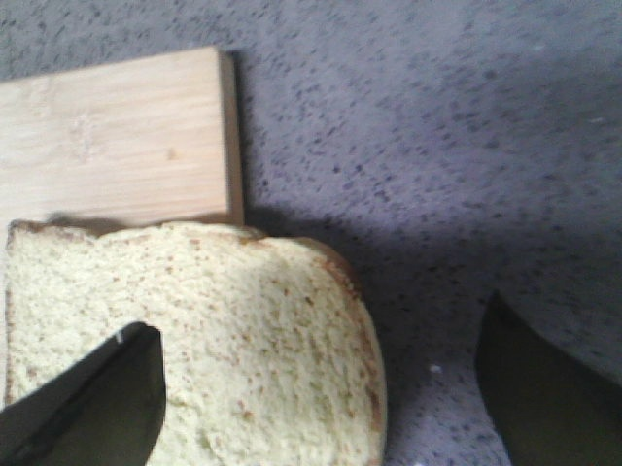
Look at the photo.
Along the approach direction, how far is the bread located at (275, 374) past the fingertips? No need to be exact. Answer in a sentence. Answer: Looking down the gripper's axis, the fingertips are behind the bread located at (275, 374) by 3 centimetres.
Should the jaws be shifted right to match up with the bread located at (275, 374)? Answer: No
